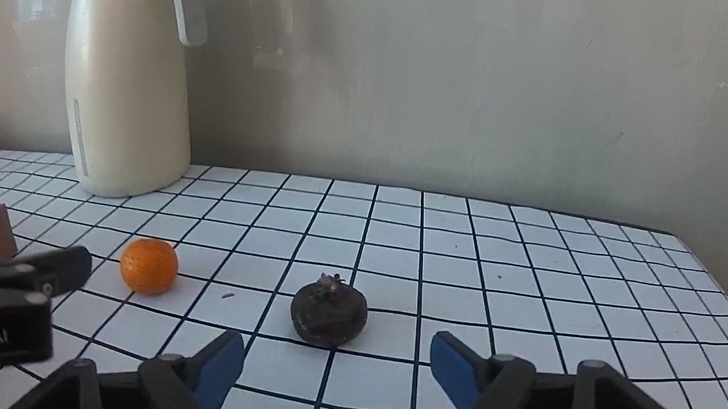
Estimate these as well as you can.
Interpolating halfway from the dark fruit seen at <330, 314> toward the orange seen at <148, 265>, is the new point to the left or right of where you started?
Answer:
left
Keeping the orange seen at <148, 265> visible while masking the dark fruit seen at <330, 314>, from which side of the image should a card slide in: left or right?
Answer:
right
